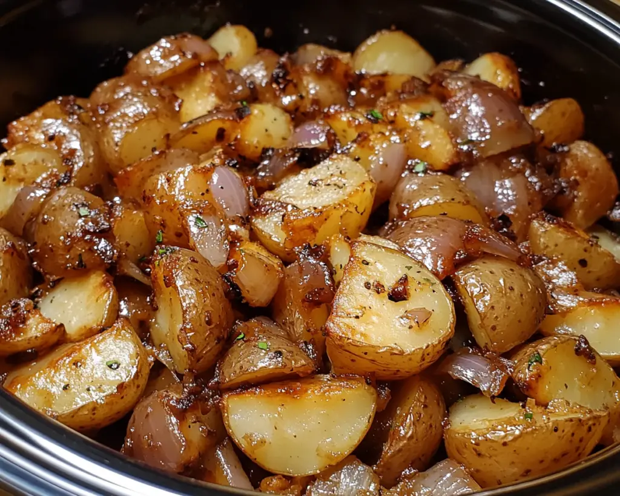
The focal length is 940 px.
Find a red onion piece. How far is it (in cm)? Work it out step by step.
Position in the image: (230, 192)
Edge pixels: (217, 166), (243, 218)
Span in the image = sqrt((243 - 217)^2 + (218 - 166)^2) = 58 px
Physical span: about 2.2 cm
Distance = focal length * physical span / span in the image = 940 * 2.2 / 58 = 35.7 cm
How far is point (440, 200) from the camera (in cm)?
35.0
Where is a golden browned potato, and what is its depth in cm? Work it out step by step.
Position in the image: (519, 438)
Edge pixels: (445, 441), (601, 433)
Span in the image = sqrt((601 - 445)^2 + (441 - 433)^2) = 156 px
Physical span: about 4.9 cm
Distance = focal length * physical span / span in the image = 940 * 4.9 / 156 = 29.5 cm
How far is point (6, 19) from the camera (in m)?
0.391
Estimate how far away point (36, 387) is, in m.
0.305
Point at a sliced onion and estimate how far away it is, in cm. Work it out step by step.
Position in the image: (478, 370)
Edge pixels: (444, 360), (507, 380)
Span in the image = sqrt((507 - 444)^2 + (380 - 360)^2) = 66 px
Physical span: about 2.2 cm
Distance = focal length * physical span / span in the image = 940 * 2.2 / 66 = 31.3 cm
